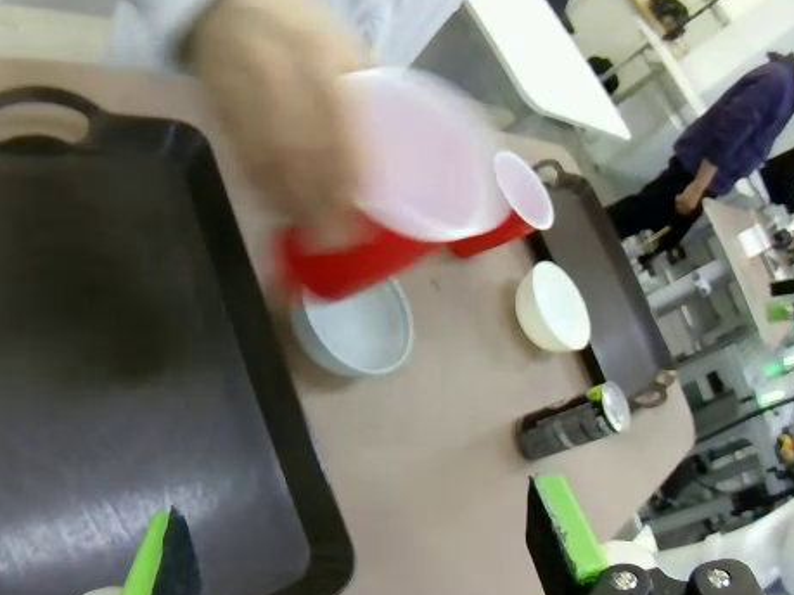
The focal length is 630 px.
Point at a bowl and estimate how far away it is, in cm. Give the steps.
Pixel: (550, 308)
Edges: (531, 271), (571, 350)
Size in the image = √((571 - 531)² + (350 - 271)²) = 89 px
True size ≈ 10.4 cm
Distance = focal length · true size / size in the image = 630 · 10.4 / 89 = 73.6 cm
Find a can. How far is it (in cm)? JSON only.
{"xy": [597, 412], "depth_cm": 55.2}
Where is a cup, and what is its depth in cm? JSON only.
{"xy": [528, 204], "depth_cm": 65.7}
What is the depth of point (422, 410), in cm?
56.2
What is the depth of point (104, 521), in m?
0.343
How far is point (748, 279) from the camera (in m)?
1.837
